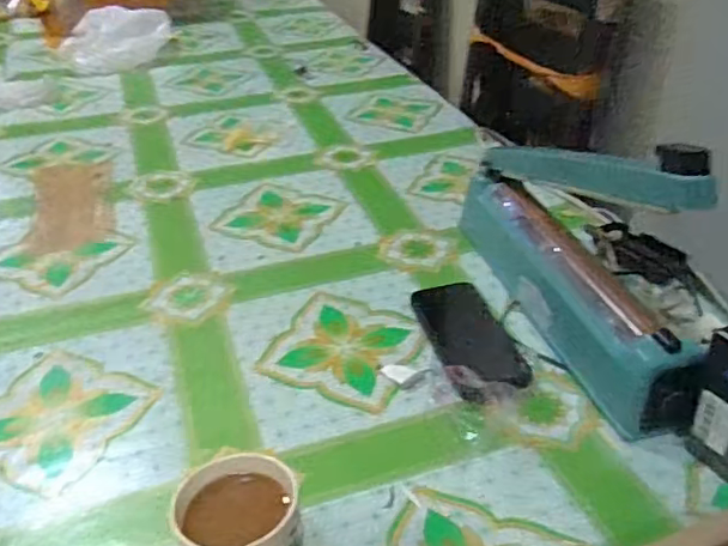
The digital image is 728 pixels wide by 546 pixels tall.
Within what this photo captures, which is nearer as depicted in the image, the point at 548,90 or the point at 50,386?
the point at 50,386

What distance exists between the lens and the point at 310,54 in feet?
5.087

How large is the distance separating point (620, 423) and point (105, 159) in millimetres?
881

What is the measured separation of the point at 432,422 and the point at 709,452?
231 mm

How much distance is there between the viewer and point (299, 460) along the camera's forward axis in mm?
601

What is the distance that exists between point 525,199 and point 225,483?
499mm

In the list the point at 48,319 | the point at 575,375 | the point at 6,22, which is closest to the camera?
the point at 575,375

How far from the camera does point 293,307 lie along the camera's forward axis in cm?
78.4

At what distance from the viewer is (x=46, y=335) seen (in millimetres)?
761

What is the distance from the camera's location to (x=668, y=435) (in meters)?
0.603

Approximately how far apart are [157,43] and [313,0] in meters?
0.559

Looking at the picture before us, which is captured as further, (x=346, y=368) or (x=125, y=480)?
(x=346, y=368)

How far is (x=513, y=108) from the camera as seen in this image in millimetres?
1168

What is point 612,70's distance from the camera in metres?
0.948

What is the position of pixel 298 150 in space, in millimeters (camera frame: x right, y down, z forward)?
(-109, -206, 1149)

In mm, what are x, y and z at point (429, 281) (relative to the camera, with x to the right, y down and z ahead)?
(79, 11, 822)

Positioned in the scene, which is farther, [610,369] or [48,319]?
[48,319]

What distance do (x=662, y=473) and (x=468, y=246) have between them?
38.1cm

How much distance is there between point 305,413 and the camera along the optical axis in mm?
654

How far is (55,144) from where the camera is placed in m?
1.171

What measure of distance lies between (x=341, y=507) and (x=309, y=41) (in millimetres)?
1290

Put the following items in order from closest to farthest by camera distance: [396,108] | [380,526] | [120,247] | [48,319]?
[380,526]
[48,319]
[120,247]
[396,108]

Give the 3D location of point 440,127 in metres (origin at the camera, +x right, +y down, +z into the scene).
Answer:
(0.134, -0.256, 1.198)
